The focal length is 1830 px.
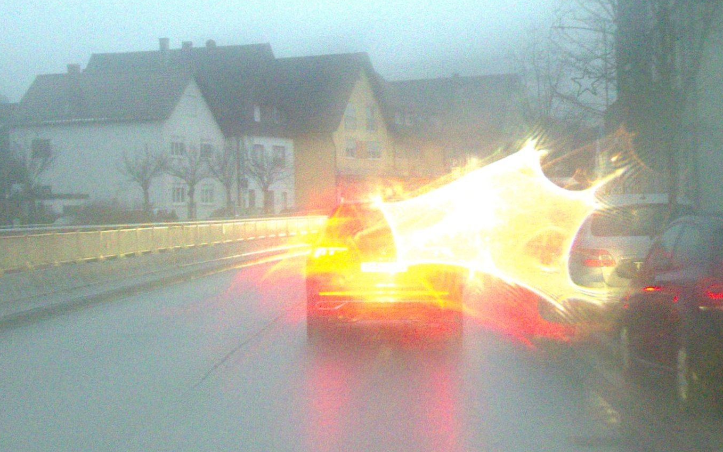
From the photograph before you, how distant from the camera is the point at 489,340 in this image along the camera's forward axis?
20.0 m

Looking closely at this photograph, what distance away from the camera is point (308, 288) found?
19940mm

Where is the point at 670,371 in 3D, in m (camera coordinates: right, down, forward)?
(2.17, 1.01, 12.81)

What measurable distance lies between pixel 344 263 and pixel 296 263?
0.53 m

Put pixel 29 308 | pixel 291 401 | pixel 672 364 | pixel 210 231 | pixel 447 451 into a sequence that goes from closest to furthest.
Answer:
1. pixel 447 451
2. pixel 672 364
3. pixel 291 401
4. pixel 29 308
5. pixel 210 231

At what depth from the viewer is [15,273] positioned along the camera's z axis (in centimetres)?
2616

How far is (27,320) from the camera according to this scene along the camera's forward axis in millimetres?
23088

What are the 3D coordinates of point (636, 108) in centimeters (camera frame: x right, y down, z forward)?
(271, -115, 1796)

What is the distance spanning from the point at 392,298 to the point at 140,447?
8.26m

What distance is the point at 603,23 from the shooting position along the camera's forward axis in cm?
1819

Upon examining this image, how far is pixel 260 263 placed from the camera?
19.9 meters

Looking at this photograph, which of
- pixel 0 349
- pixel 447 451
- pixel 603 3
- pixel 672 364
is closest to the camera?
pixel 447 451

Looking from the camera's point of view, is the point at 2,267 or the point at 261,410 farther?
the point at 2,267

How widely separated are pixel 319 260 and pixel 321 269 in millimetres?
100

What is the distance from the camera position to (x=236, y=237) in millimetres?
49997

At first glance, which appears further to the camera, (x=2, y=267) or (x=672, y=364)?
(x=2, y=267)

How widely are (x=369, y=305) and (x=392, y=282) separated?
370mm

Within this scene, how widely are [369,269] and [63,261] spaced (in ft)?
36.2

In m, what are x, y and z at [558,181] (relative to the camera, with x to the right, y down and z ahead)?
(4.79, -1.08, 44.36)

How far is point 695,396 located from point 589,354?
23.3 feet

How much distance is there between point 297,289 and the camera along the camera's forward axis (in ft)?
65.7

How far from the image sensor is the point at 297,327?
65.5ft

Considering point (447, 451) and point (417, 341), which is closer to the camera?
point (447, 451)
